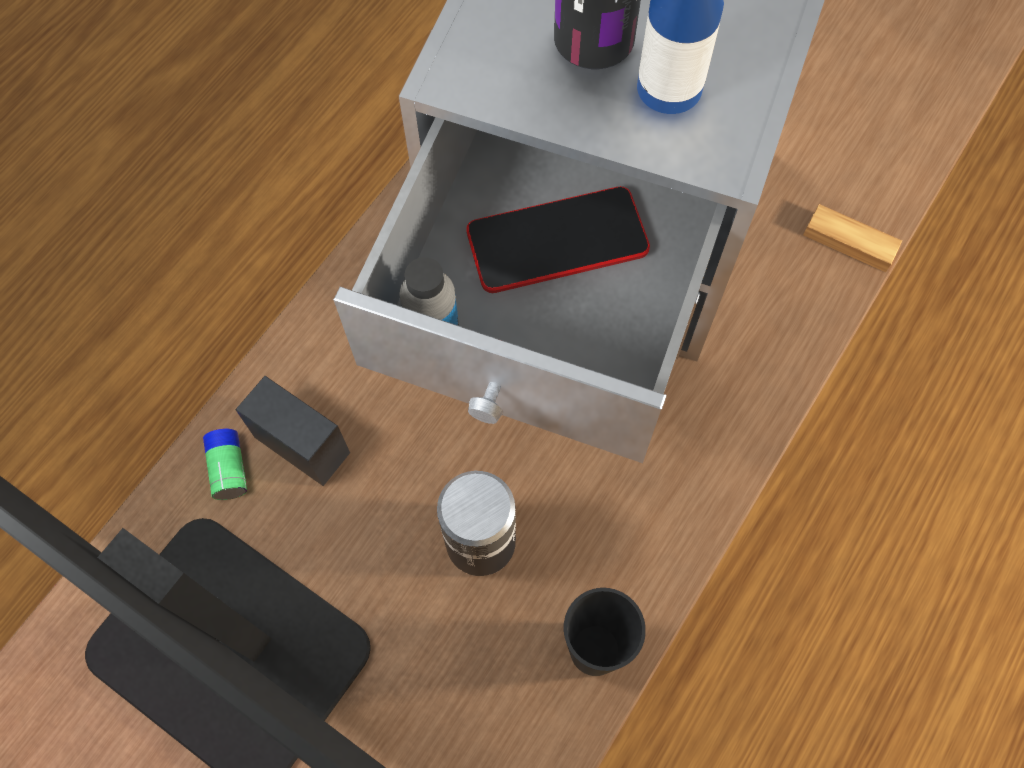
In the real scene, the phone located at (557, 239) and the cup located at (603, 631) are separated by 35.8cm, point to point.
Looking through the camera, the block located at (852, 238) is about 109.5cm away.
Measured point to point, the block located at (852, 238) and the battery located at (224, 464) are 67.6cm apart.
The scene depth at the phone located at (557, 239) is 93.0cm.
The distance between the camera and the spot at (927, 629) comes out to 172.0cm.
Between the spot at (449, 453) and the spot at (970, 192), the lens is nearest to the spot at (449, 453).
